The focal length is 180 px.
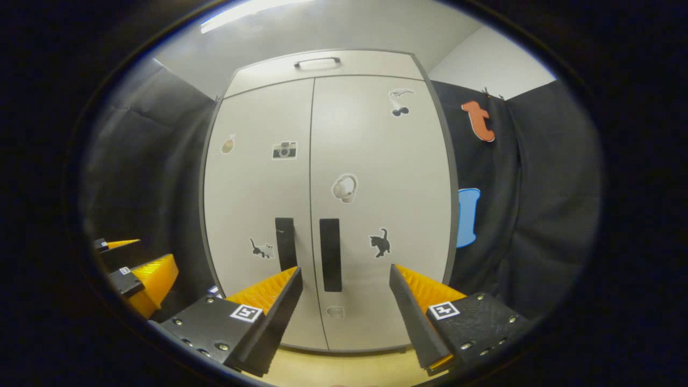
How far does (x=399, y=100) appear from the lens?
0.284 metres

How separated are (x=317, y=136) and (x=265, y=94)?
0.208 meters

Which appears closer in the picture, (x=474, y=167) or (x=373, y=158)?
(x=373, y=158)

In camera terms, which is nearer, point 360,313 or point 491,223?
point 360,313

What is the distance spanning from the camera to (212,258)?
0.939 ft

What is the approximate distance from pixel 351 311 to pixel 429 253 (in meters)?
0.193

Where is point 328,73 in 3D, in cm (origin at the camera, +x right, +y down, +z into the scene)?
(-4.0, -32.7, 30.2)

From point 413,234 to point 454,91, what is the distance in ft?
3.133

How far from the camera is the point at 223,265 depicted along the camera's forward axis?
0.283 metres

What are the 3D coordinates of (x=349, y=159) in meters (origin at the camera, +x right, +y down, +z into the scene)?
(0.007, -0.071, 0.279)

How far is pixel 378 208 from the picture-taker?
0.272m

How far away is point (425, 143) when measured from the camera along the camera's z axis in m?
0.274

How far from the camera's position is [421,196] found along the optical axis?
269 mm

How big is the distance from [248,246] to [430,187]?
13.83 inches

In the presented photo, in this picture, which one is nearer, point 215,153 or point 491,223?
point 215,153

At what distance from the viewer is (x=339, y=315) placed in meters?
0.269

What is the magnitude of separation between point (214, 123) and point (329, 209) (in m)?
0.386

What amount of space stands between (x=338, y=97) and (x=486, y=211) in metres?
0.756

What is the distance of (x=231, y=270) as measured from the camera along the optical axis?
0.280 metres

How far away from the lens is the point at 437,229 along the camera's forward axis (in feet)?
0.869

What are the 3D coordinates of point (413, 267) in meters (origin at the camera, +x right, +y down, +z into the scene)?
(0.118, 0.138, 0.264)
